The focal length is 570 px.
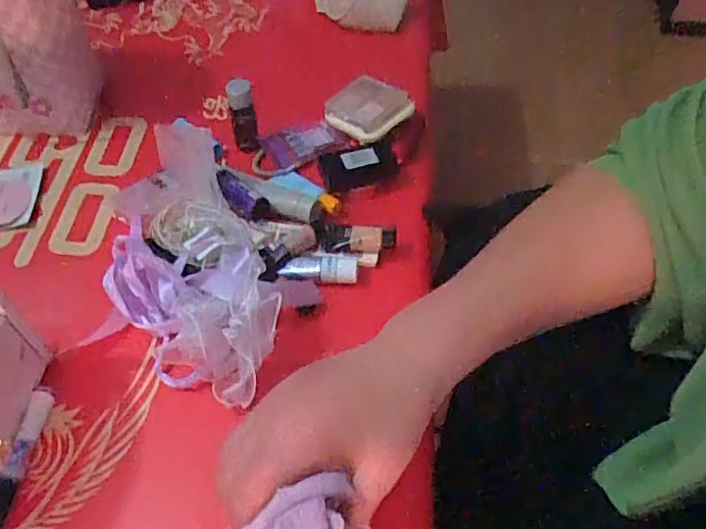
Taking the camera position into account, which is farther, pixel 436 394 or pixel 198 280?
pixel 198 280

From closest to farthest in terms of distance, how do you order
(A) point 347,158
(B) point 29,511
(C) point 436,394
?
(C) point 436,394
(B) point 29,511
(A) point 347,158

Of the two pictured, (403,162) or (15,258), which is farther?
(403,162)

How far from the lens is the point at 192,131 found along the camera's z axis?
0.541m

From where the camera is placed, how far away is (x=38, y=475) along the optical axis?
1.219ft

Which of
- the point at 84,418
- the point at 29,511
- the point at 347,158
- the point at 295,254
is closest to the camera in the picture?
the point at 29,511

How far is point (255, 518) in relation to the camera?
0.267 m

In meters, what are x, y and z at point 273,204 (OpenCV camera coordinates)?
(-0.070, -0.052, 0.502)

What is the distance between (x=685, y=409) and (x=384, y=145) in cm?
32.4

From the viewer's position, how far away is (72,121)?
563 millimetres

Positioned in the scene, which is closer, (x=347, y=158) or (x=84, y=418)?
(x=84, y=418)

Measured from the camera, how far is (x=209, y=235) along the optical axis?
0.470 m

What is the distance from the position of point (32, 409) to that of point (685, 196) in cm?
44.2

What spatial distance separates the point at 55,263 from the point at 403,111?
342 mm

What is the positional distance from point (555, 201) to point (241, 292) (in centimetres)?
22.8

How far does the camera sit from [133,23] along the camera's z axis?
693 millimetres

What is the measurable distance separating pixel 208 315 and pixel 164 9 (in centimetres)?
46.0

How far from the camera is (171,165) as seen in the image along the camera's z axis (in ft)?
1.725

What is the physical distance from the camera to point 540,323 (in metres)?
0.365

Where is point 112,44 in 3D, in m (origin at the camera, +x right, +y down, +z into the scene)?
(-0.282, -0.256, 0.669)

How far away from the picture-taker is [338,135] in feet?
1.877

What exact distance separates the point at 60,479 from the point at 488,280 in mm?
320

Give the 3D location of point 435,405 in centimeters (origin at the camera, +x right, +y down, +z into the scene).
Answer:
(4.6, 8.0, 32.1)
